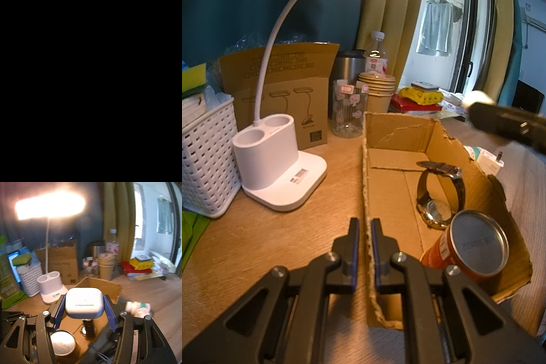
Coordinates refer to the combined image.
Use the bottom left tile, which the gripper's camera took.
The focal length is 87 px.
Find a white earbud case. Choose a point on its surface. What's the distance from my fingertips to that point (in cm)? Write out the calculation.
Where the fingertips would meet: pixel (85, 297), depth ≈ 12.9 cm
White earbud case: pixel (83, 302), depth ≈ 10.4 cm
Ahead = object depth - fingertip depth = 10.4 - 12.9 = -2.5 cm
Right of the fingertips ≈ -0.2 cm
Down from the fingertips ≈ 0.0 cm
Distance = √(ahead² + right² + down²) = √((-2.5)² + (-0.2)² + 0.0²) = 2.5 cm
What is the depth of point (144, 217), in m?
1.416
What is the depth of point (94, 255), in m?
0.385
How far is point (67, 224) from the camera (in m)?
0.339
